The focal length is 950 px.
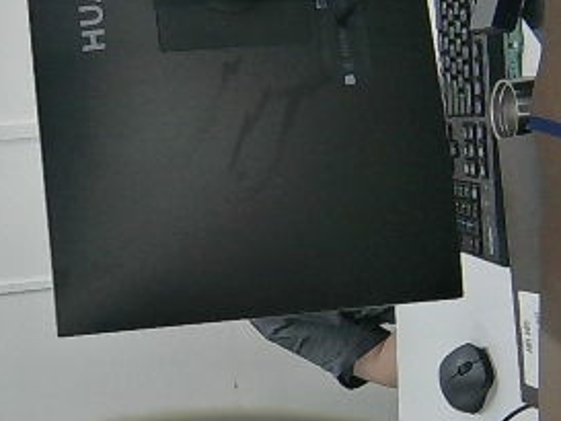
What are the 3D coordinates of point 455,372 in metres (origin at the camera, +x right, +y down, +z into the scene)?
(0.198, 0.187, 1.116)

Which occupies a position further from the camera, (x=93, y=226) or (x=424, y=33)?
(x=424, y=33)

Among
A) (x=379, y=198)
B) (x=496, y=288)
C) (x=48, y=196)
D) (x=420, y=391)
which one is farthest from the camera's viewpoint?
(x=420, y=391)

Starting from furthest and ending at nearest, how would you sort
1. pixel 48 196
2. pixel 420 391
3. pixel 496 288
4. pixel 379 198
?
pixel 420 391, pixel 496 288, pixel 379 198, pixel 48 196

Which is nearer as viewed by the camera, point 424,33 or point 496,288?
point 424,33

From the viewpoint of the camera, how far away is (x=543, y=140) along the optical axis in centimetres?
66.6

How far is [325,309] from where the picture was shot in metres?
0.732

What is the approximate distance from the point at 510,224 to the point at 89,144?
36.4 centimetres

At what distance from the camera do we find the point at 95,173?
0.709 meters

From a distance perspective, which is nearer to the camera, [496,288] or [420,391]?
[496,288]

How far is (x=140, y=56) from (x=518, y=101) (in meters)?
0.328

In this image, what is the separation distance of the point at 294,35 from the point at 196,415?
0.626 metres

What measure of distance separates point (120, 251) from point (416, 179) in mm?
236

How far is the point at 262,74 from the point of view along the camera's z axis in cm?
74.5

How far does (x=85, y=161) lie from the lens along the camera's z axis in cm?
71.0

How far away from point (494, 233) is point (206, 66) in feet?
1.325

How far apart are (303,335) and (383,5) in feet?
3.448

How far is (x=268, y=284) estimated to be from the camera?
72.4 cm

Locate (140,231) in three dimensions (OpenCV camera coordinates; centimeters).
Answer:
(-10.5, 1.5, 70.9)

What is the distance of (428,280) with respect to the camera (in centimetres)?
75.0

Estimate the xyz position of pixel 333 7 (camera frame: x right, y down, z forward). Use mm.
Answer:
(41, -160, 767)

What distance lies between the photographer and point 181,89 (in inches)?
28.76

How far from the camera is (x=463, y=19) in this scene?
0.982 meters
